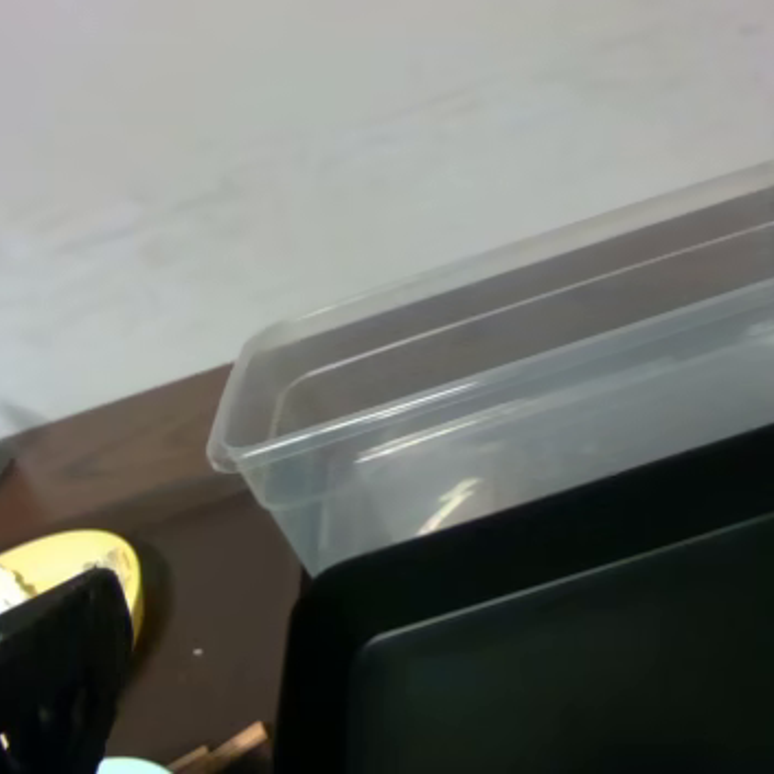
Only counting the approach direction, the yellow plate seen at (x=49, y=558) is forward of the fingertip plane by 26.7 centimeters.
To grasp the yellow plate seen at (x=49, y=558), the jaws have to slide left.
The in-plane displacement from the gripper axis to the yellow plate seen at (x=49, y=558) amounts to 25.4 centimeters to the left and 20.4 centimeters down.
